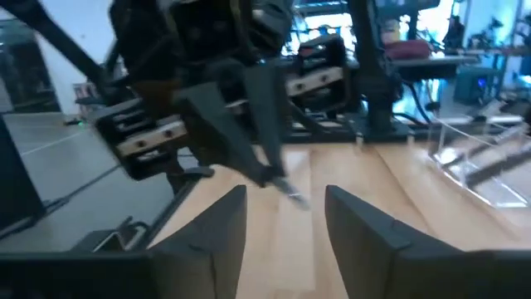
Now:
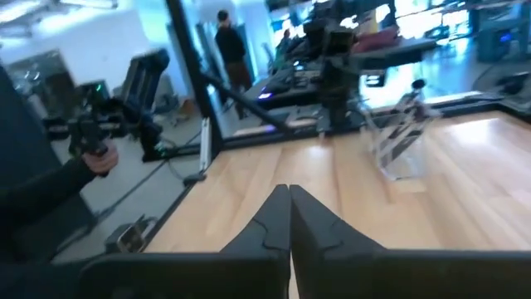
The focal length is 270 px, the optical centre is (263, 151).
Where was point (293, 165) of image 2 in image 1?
[334, 172]
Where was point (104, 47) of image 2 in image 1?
[85, 24]
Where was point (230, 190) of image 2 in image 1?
[254, 194]
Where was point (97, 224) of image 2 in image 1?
[44, 216]
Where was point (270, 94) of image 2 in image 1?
hidden
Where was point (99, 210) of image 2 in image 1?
[49, 200]
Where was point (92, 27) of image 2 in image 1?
[74, 0]
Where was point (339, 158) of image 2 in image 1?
[394, 169]
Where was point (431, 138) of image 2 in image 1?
hidden
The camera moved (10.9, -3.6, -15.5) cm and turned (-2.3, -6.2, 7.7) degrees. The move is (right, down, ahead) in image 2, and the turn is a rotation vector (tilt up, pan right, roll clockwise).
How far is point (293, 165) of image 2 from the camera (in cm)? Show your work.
Match in image 1: (334, 172)
Lens distortion: small
Without the rotation = (334, 172) rotated by (2.3, 6.2, -7.7) degrees = (368, 150)
Shift in x = 368 − 293 = 75 px
Pixels from centre = 368 − 263 = 105 px
Depth = (focal length × move right − pixels from centre × move ahead) ÷ shift = (270 × 10.9 − 105 × (-15.5)) ÷ 75 = (2943 − (-1627.5)) ÷ 75 = 4570.5 ÷ 75 = 60.9 cm
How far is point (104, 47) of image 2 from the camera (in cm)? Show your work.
Match in image 1: (85, 24)
Lens distortion: small
Without the rotation = (85, 24) rotated by (2.3, 6.2, -7.7) degrees = (107, 41)
Shift in y = 41 − 47 = -6 px, too small to triangulate
Depth by eye ≈ 425.5 cm
